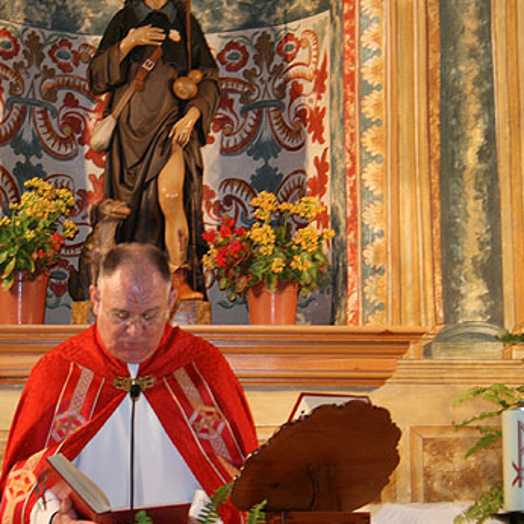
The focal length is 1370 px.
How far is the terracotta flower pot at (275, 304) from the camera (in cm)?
716.4
